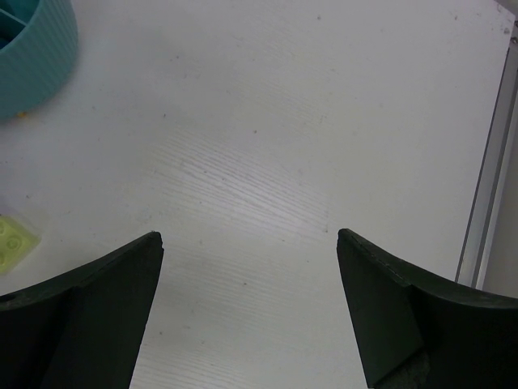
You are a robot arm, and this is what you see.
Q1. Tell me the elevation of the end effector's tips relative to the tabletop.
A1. 15.3 cm

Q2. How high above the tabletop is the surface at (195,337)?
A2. 0.0 cm

